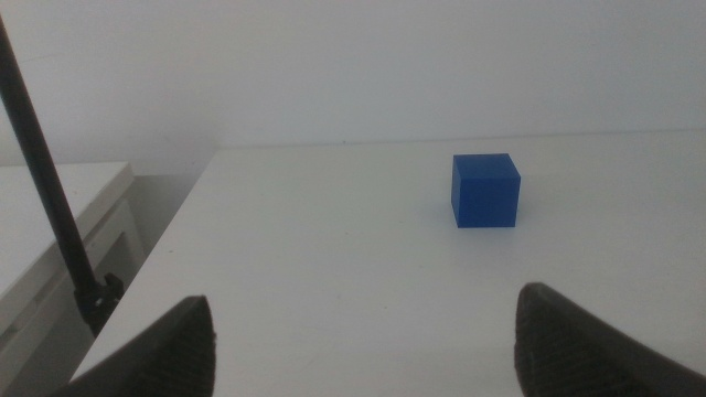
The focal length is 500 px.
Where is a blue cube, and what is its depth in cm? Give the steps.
Pixel: (484, 190)
Opposite edges: (486, 154), (486, 227)
Apparent size = 227 - 154 = 73 px
Real size ≈ 6.9 cm
Distance = focal length * real size / apparent size = 500 * 6.9 / 73 = 47.3 cm
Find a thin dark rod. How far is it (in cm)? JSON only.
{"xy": [50, 189], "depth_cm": 41.9}
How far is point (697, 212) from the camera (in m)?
0.459
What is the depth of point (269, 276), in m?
0.416
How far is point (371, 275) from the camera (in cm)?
40.8
